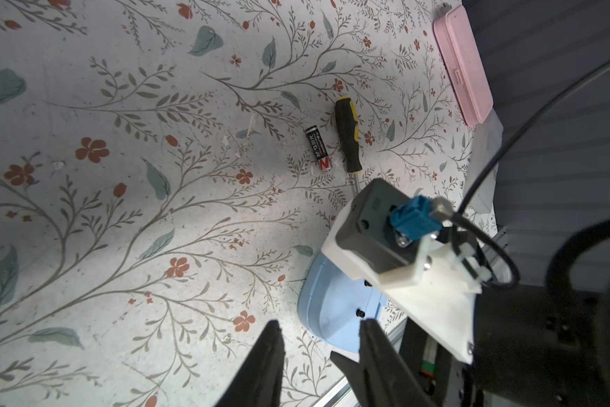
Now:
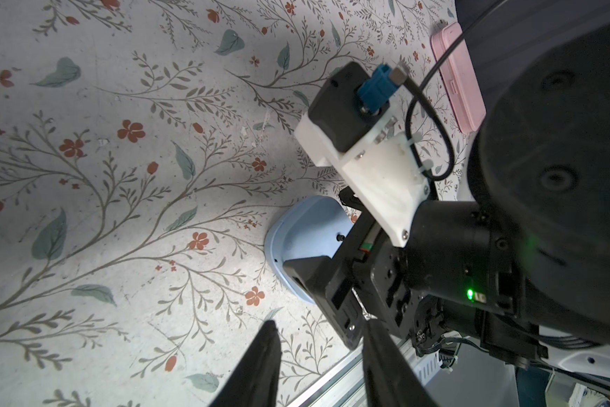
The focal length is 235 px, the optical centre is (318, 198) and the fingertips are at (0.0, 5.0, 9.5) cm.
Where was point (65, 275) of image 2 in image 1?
[20, 320]
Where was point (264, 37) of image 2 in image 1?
[246, 32]
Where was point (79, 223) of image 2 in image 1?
[33, 261]
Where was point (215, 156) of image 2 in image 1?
[193, 171]
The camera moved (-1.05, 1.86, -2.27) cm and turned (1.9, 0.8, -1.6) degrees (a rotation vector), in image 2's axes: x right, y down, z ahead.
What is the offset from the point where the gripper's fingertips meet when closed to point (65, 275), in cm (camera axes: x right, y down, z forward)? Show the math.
Same point in image 1: (20, 320)
Lens distortion: small
Without the rotation = (20, 320) rotated by (-1.9, -0.8, 1.6) degrees = (2, 324)
Parallax in x = 2 - 65 = -63 px
Pixels from centre = 2 - 318 = -316 px
Depth = (focal length * move right - pixels from centre * move ahead) / parallax = (235 * (-1.05) - (-316) * (-2.27)) / (-63) = (-246.75 - 717.32) / (-63) = -964.07 / (-63) = 15.3 cm
Right of the camera ~ -16.5 cm
Down from the camera ~ 4.7 cm
From the fingertips = (right, down, depth) - fingertips = (-16.5, 4.7, 15.3) - (0.0, 5.0, 9.5) = (-16.5, -0.3, 5.8) cm
Between the fingers? no
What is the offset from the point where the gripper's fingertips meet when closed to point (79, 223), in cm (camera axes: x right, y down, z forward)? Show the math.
Same point in image 1: (33, 261)
Lens distortion: small
Without the rotation = (33, 261) rotated by (-1.9, -0.8, 1.6) degrees = (20, 262)
Parallax in x = 20 - 79 = -59 px
Pixels from centre = 20 - 318 = -298 px
Depth = (focal length * move right - pixels from centre * move ahead) / parallax = (235 * (-1.05) - (-298) * (-2.27)) / (-59) = (-246.75 - 676.46) / (-59) = -923.21 / (-59) = 15.6 cm
Right of the camera = (x - centre x) * depth / focal length = (79 - 318) * 15.6 / 235 = -15.9 cm
Down from the camera = (y - centre y) * depth / focal length = (223 - 198) * 15.6 / 235 = 1.7 cm
From the fingertips = (right, down, depth) - fingertips = (-15.9, 1.7, 15.6) - (0.0, 5.0, 9.5) = (-15.9, -3.3, 6.1) cm
Between the fingers? no
